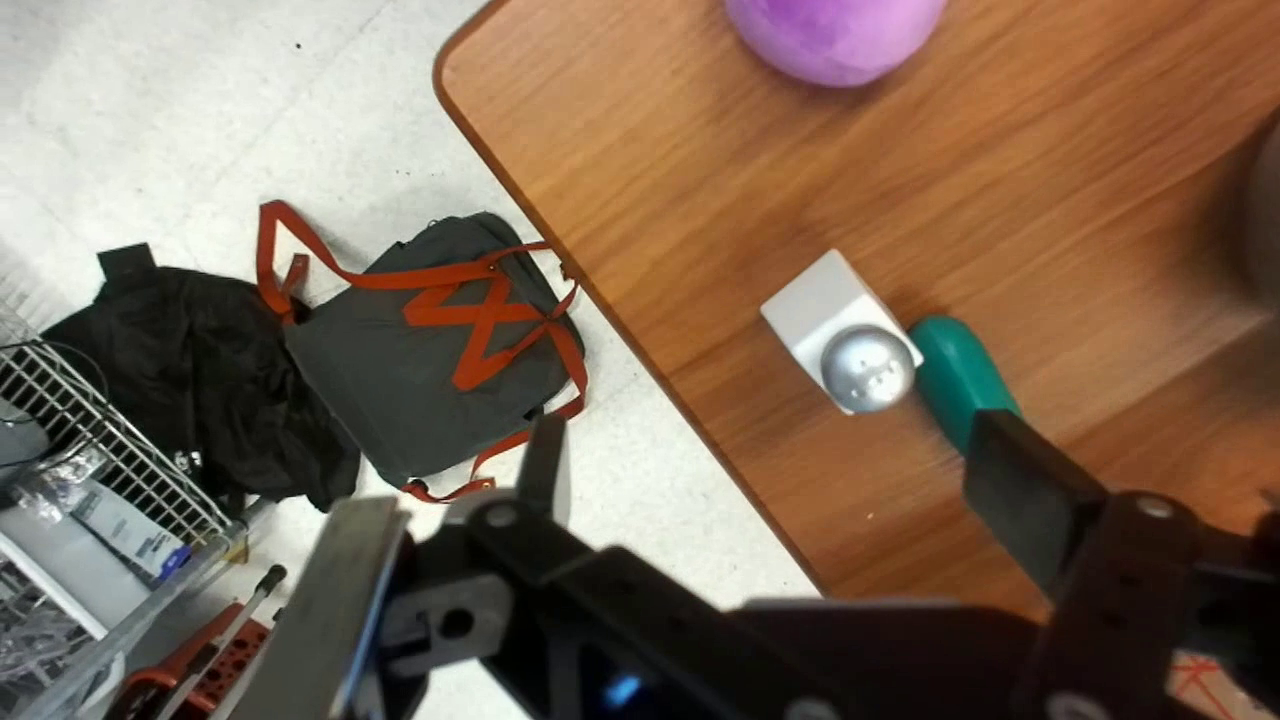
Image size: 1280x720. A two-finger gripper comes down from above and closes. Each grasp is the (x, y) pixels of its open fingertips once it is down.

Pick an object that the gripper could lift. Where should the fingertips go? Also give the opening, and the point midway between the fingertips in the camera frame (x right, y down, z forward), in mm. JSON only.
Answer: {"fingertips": [[773, 379], [903, 280]], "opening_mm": 53, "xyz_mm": [65, -10, 245]}

